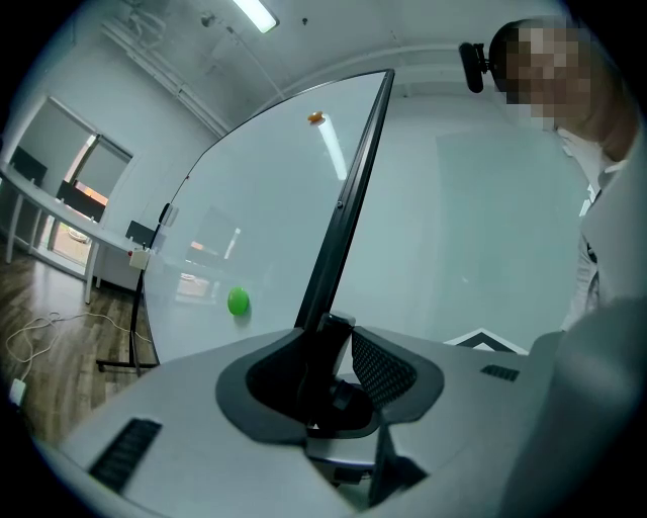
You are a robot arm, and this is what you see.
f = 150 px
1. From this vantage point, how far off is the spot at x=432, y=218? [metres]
That's 0.681 metres.
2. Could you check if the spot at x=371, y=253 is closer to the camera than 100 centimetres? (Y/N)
Y.
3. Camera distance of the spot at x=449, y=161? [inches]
28.2 inches, roughly.
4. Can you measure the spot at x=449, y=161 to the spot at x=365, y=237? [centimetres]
They're about 75.5 centimetres apart.
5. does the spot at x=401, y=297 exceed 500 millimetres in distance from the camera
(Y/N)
Y.
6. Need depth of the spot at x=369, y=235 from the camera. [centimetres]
Estimated at 81.9 centimetres.
